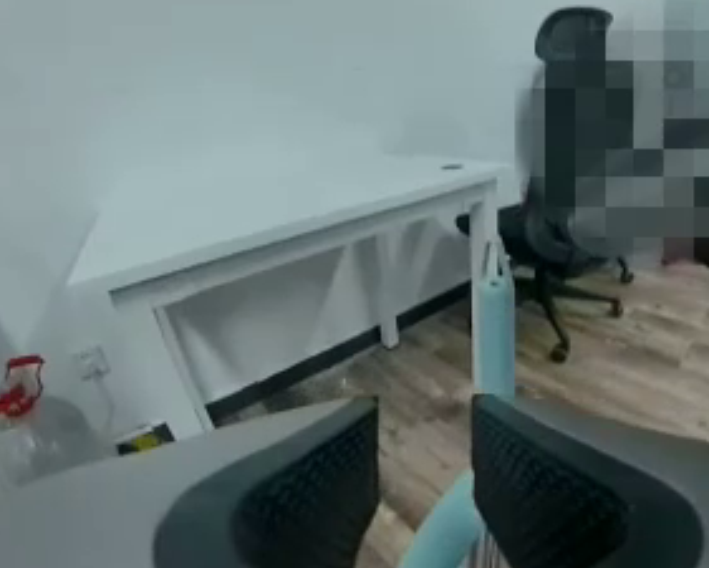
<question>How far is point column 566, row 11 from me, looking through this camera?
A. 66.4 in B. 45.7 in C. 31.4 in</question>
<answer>C</answer>
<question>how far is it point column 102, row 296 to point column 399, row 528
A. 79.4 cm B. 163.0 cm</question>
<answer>A</answer>
